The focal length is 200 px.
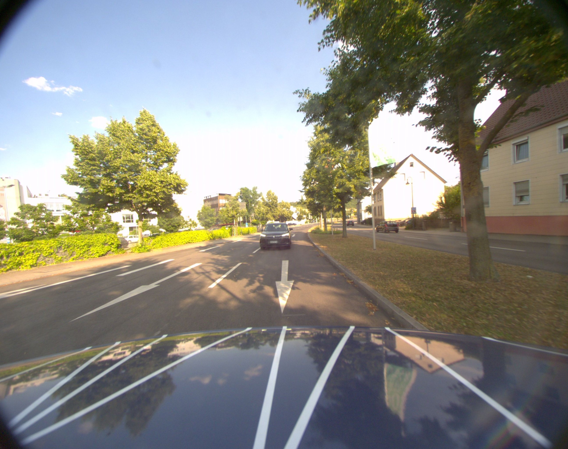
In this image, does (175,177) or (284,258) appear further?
(175,177)

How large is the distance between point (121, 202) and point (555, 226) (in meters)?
25.4

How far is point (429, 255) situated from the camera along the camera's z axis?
26.6 ft

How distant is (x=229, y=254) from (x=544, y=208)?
1962cm

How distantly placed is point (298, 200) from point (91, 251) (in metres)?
19.5

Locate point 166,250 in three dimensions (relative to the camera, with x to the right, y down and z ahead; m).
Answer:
(-8.49, 1.69, 14.29)

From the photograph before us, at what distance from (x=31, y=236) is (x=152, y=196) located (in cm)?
2173

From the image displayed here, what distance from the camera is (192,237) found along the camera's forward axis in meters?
17.9

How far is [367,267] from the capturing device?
22.0 feet

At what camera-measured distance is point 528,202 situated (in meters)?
13.3

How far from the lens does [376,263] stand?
279 inches

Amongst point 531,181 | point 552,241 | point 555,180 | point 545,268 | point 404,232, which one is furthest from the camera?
point 404,232

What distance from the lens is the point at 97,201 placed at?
12.3 m

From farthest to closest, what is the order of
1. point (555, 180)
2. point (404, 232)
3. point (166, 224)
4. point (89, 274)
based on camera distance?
point (166, 224), point (404, 232), point (555, 180), point (89, 274)

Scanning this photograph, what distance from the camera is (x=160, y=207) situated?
514 inches

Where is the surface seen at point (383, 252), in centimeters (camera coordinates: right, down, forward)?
(461, 121, 933)

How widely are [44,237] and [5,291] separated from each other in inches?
954

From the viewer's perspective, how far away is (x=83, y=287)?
590 cm

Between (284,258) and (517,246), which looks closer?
(284,258)

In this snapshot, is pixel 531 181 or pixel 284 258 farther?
pixel 531 181

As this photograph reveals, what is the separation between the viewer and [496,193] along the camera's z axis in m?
15.2

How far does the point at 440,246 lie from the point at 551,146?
9080 mm

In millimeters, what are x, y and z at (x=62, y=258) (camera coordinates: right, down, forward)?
(-10531, 1481, 9437)
